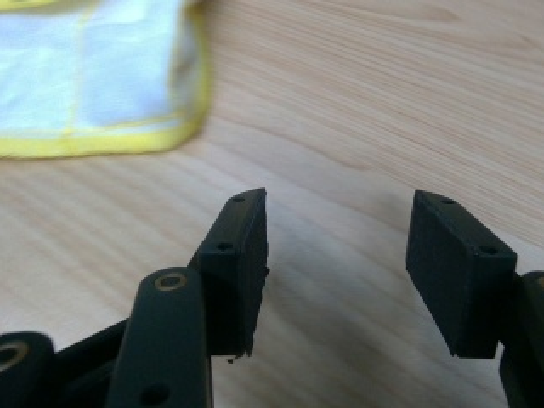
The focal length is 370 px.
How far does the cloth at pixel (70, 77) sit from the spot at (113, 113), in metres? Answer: 0.028
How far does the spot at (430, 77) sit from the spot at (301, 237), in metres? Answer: 0.088
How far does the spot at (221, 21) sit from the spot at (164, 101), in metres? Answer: 0.055
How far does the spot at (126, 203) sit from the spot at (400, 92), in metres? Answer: 0.110
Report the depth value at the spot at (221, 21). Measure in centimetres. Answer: 17.0
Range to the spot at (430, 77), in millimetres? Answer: 146
